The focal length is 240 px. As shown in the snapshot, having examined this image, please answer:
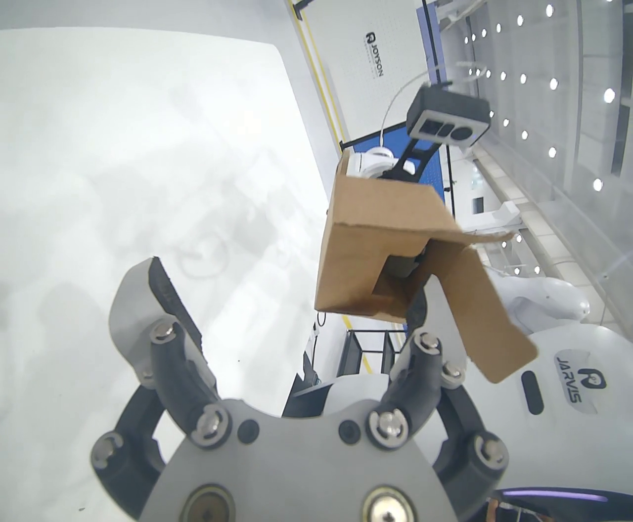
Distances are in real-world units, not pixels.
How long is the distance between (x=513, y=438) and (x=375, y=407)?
45.2 cm

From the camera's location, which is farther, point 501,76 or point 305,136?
point 501,76

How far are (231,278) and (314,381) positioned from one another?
81.1cm

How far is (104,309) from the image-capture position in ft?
0.669

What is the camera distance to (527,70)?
138.40 inches

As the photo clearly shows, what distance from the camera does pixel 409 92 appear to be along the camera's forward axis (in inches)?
92.02

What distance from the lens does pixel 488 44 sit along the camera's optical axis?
4.055 meters

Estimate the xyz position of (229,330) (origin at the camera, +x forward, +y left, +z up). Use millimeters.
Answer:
(341, 106, -95)

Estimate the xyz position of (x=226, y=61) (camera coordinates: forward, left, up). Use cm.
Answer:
(39.1, 13.1, 35.2)

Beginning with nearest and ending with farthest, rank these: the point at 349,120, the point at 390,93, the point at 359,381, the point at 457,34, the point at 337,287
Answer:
the point at 337,287, the point at 359,381, the point at 390,93, the point at 349,120, the point at 457,34

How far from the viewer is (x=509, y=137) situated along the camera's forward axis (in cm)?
465.9

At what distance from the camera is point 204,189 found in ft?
1.076

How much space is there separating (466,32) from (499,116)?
1.792 meters

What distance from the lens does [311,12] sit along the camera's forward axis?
2234 millimetres

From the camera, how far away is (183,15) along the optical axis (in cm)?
104.7

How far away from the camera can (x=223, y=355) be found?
1.069ft

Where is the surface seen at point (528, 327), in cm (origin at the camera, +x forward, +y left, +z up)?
(49.0, -49.6, -13.7)

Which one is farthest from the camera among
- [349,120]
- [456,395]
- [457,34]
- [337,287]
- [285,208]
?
[457,34]

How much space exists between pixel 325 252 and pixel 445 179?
350.2 cm

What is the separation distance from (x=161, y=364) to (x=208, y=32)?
1756 mm

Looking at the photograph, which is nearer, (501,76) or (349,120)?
(349,120)

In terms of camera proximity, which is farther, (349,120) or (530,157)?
(530,157)

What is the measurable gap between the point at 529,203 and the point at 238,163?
20.390 feet
